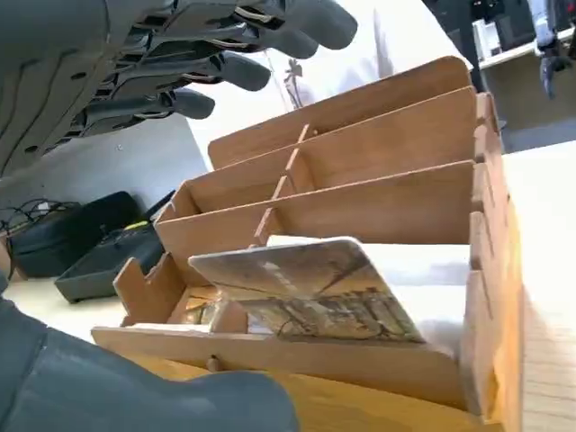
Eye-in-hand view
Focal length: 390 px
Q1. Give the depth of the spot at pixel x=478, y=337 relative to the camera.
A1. Around 11.1 centimeters.

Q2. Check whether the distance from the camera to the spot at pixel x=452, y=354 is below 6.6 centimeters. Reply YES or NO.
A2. NO.

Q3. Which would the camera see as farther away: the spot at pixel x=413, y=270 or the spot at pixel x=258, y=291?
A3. The spot at pixel x=413, y=270.

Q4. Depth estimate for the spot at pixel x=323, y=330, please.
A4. Around 12.9 centimeters.

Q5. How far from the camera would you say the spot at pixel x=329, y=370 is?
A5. Around 13.3 centimeters.

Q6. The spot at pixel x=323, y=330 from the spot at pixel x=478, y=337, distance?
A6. Around 4.4 centimeters.

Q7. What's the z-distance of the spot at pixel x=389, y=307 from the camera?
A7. Around 10.5 centimeters.

